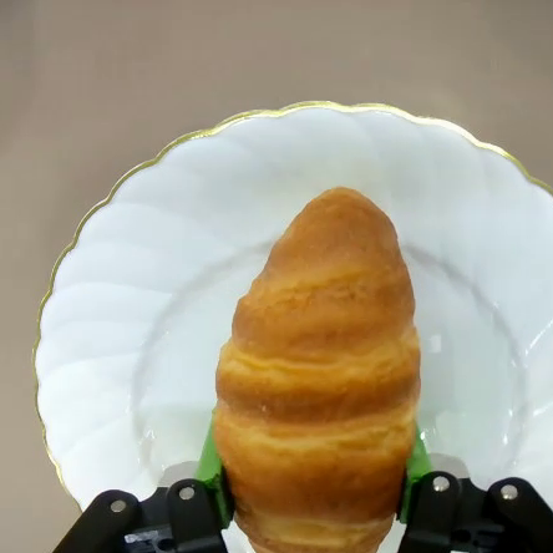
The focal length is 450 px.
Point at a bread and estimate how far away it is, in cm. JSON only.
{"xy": [318, 370], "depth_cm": 10.5}
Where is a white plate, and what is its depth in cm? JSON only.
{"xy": [522, 348], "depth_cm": 13.6}
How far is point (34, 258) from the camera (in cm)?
15.2
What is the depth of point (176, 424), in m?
0.158
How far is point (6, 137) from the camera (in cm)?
14.0
